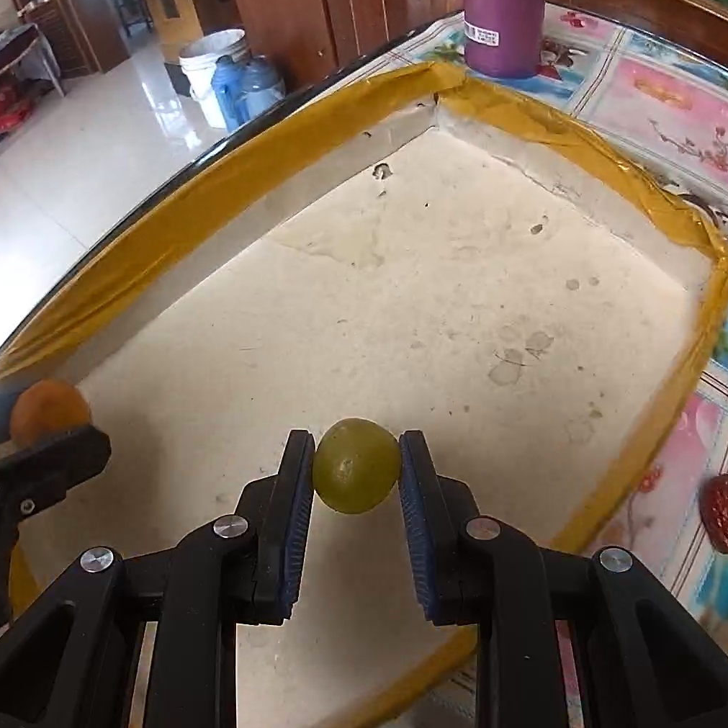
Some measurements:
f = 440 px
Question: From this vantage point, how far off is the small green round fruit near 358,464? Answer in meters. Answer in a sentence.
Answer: Along the camera's viewing axis, the small green round fruit near 358,464 is 0.109 m out.

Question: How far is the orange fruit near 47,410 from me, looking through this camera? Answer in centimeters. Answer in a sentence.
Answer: The estimated depth of the orange fruit near 47,410 from the camera is 12.2 cm.

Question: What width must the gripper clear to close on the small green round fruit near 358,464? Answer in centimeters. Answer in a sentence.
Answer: The width of the small green round fruit near 358,464 is 2.3 cm.

